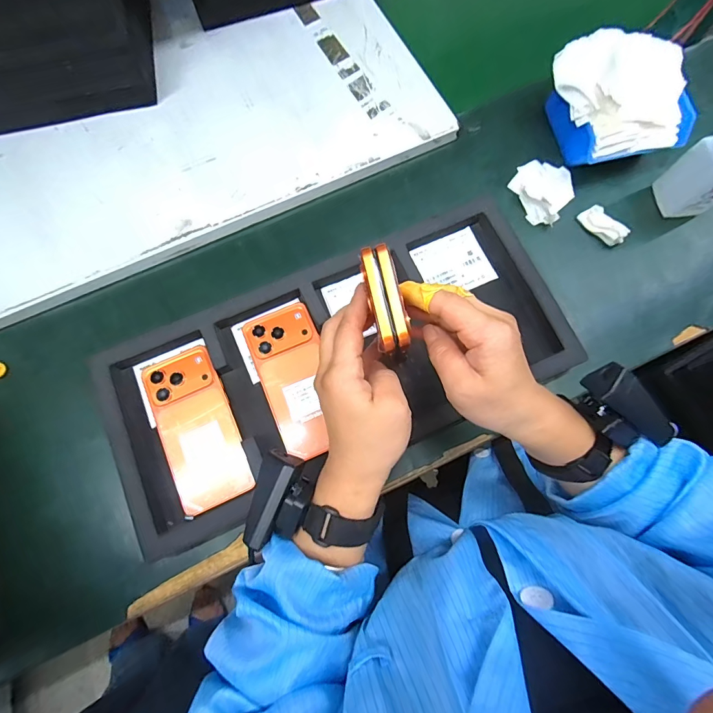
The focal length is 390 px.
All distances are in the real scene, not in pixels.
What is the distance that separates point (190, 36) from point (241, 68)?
109 mm

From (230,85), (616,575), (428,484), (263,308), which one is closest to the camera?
(616,575)

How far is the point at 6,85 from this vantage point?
0.444 m

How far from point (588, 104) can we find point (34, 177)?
66.5 centimetres

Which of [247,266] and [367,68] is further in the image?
[367,68]

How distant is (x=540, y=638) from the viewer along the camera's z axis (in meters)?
0.226

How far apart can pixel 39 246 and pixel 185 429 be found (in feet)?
0.951

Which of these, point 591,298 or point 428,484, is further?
point 428,484

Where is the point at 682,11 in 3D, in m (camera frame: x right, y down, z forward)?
(0.431, -0.456, 0.509)

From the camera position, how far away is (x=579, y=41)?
444mm

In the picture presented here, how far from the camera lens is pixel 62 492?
1.332ft

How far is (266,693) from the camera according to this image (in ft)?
0.822

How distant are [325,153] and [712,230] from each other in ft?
1.628

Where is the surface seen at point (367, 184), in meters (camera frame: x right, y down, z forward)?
(0.013, -0.216, 0.484)

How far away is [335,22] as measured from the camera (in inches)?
21.46

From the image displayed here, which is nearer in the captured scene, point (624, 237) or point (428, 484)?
point (624, 237)

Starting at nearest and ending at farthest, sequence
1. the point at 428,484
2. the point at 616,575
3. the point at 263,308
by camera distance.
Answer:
the point at 616,575, the point at 263,308, the point at 428,484

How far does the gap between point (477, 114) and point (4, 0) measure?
1.753 feet

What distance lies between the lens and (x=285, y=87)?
50.7 cm

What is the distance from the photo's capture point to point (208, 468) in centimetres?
39.1

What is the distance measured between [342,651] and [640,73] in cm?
63.6

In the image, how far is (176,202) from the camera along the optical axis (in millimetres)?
467

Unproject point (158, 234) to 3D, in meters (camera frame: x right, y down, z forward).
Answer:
(-0.234, -0.144, 0.456)
